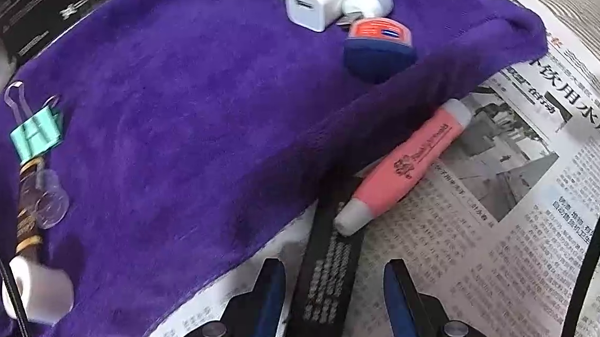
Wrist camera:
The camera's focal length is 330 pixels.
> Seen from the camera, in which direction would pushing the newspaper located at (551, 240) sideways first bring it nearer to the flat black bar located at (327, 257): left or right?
Left.
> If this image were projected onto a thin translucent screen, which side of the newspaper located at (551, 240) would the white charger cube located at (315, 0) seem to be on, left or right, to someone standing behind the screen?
Right.
